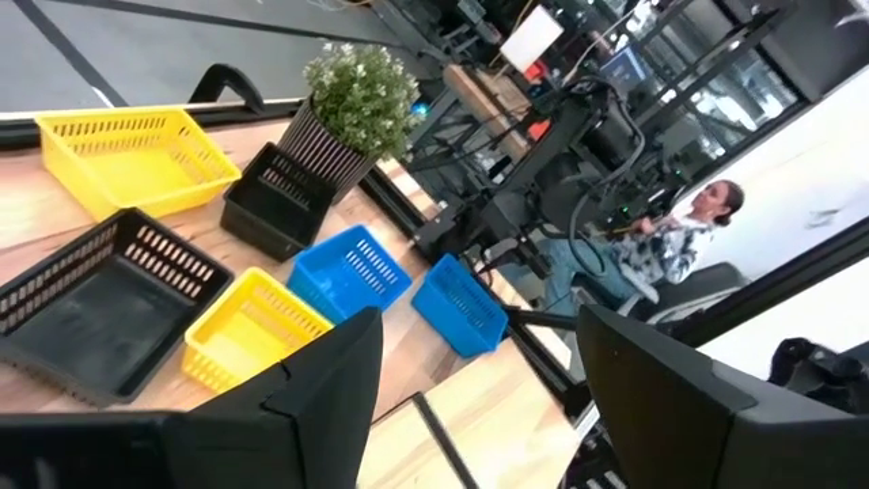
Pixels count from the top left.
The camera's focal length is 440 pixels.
If the gripper moves 20 centimetres in the direction it points, is it still short of the black basket at <101, 307>, or not? (Y/N)
Y
is the gripper right of the black basket at <101, 307>
(Y/N)
Y
